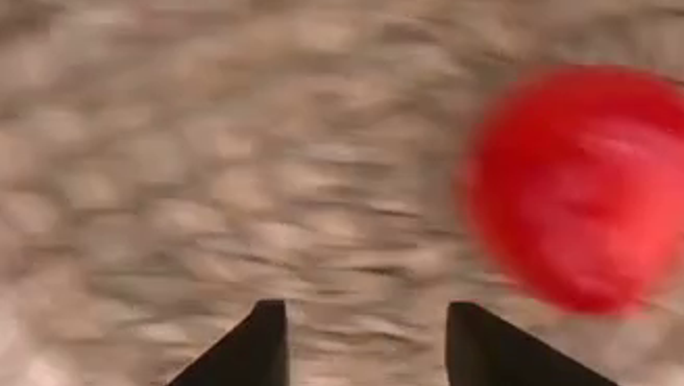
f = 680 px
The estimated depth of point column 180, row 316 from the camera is 29.1 cm.
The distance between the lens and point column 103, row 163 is 27.1 cm.
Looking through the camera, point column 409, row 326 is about 29.2 cm away.
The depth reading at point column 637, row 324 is 29.5 cm.
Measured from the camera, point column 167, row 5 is 25.2 cm away.
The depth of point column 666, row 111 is 19.9 cm.
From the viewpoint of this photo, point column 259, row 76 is 26.0 cm away.
